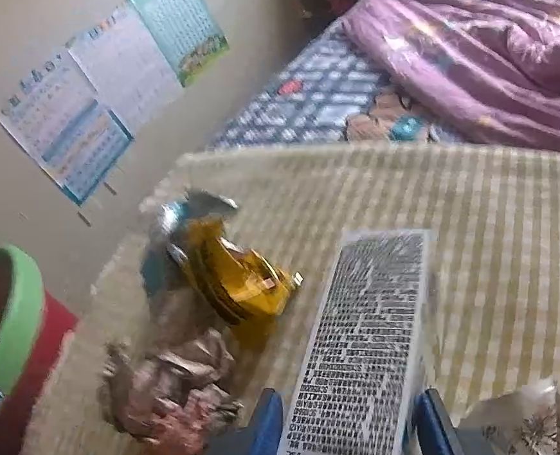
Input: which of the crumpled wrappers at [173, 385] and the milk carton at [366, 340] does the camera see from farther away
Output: the crumpled wrappers
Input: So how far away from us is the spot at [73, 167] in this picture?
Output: 1.496 m
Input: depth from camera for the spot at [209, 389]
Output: 0.169 m
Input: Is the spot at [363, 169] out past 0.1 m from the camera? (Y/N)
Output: Y
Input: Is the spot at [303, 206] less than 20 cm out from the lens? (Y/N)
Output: N
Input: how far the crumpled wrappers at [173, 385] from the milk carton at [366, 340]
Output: 0.094 m
